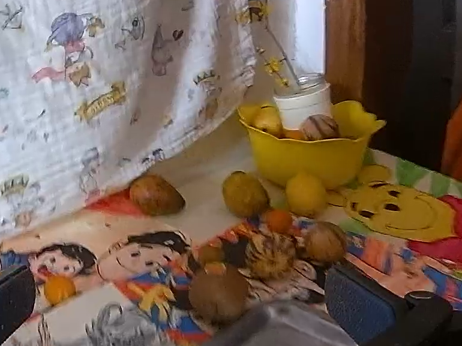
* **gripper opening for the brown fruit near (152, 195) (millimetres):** 65
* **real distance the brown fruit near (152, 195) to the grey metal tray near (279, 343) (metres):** 0.280
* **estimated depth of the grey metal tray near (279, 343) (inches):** 14.6
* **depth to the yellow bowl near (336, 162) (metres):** 0.585
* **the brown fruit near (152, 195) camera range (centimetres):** 59.2
